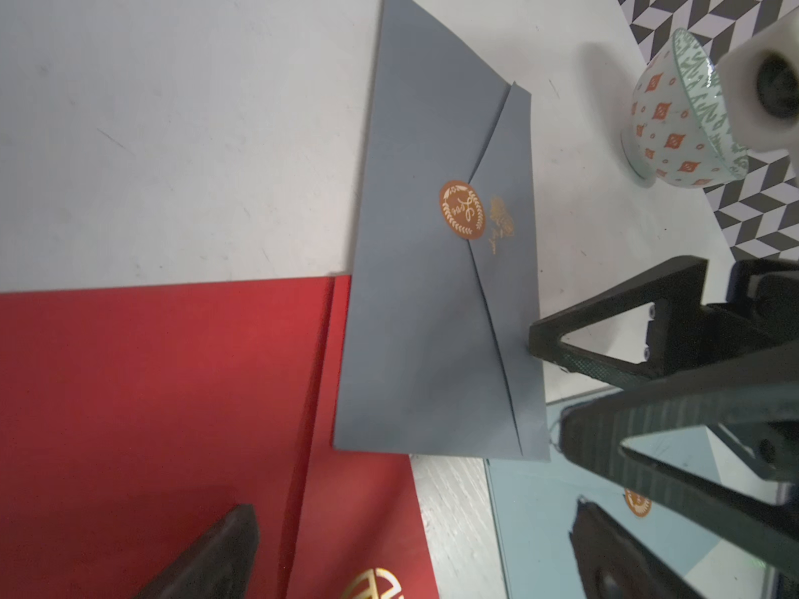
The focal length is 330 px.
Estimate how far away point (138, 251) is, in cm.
10.3
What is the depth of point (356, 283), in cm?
13.6
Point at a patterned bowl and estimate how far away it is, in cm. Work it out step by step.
Pixel: (679, 146)
Opposite edges: (650, 62), (700, 186)
Size in pixels = sqrt((700 - 650)^2 + (186 - 62)^2) = 134 px
True size: about 10.4 cm
Depth = focal length * true size / size in pixels = 330 * 10.4 / 134 = 25.6 cm
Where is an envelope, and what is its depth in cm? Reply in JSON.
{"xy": [440, 385], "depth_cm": 14.6}
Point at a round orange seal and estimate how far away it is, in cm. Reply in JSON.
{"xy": [463, 210], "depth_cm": 17.5}
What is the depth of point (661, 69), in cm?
26.0
